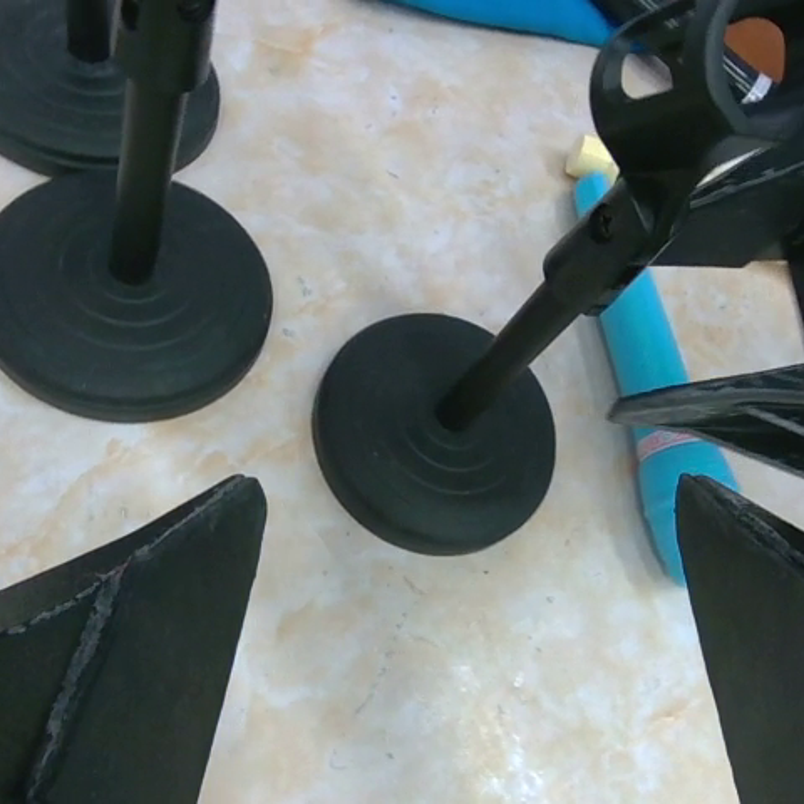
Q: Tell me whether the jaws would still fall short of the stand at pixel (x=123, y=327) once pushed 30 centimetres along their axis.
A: no
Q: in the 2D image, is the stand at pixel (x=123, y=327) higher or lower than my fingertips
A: higher
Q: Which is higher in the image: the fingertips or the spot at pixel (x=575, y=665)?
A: the fingertips
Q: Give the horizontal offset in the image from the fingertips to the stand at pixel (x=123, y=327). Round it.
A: left 13 centimetres
